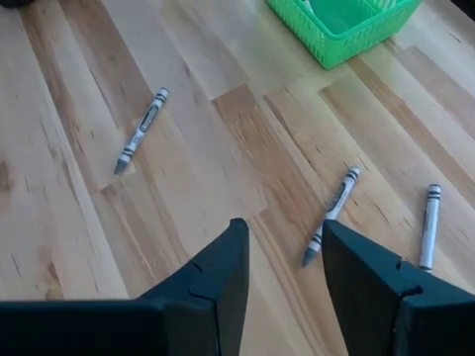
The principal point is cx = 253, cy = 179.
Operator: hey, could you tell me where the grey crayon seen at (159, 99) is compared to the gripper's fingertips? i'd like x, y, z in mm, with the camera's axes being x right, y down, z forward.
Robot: (-104, -93, 194)
